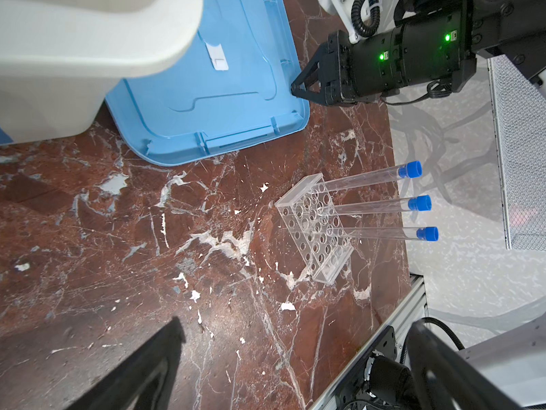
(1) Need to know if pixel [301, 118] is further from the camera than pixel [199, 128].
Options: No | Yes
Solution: Yes
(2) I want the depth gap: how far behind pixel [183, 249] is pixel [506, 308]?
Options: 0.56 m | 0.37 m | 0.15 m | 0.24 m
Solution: 0.24 m
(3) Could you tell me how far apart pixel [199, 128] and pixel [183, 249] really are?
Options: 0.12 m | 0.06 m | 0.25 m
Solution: 0.12 m
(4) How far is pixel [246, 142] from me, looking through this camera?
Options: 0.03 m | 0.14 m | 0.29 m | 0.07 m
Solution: 0.29 m
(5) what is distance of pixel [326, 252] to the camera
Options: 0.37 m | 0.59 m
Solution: 0.37 m
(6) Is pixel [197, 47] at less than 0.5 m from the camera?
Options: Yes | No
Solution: Yes
